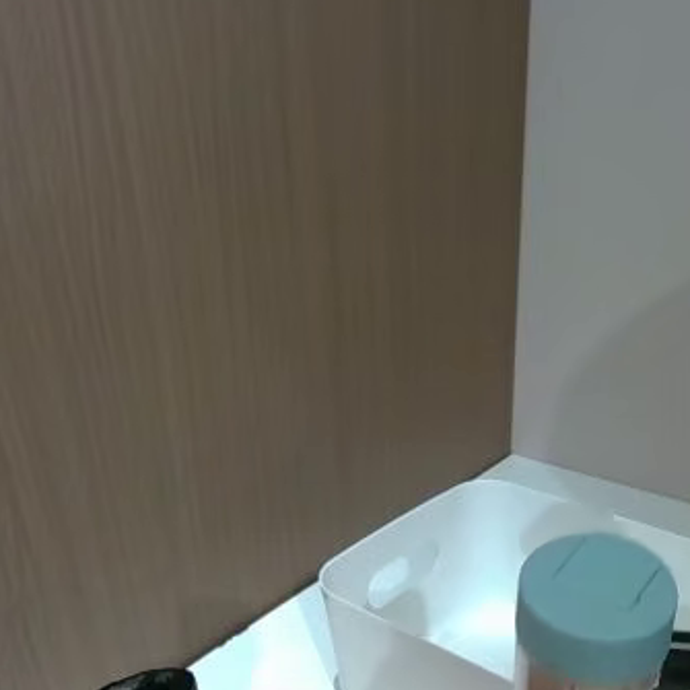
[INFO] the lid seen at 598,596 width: 48 mm
